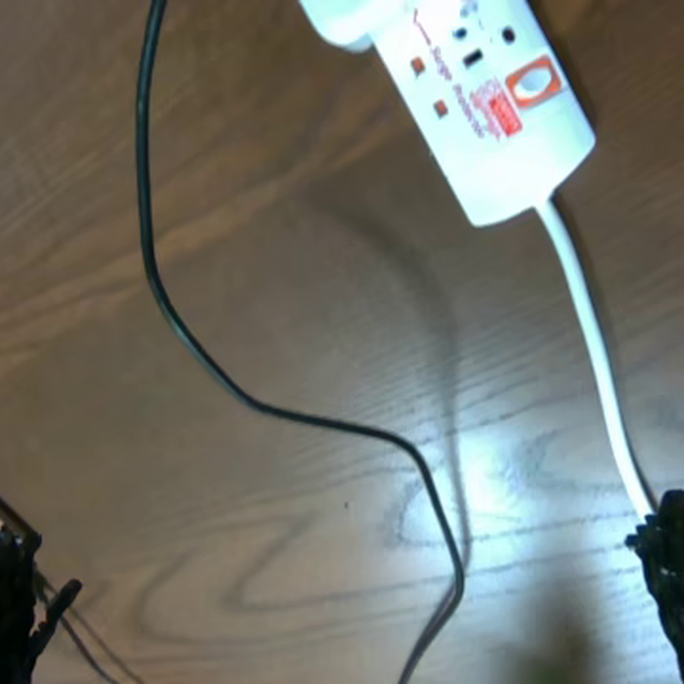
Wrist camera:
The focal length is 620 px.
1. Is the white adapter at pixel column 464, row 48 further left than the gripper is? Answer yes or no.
No
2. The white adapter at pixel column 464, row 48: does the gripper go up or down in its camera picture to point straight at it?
up
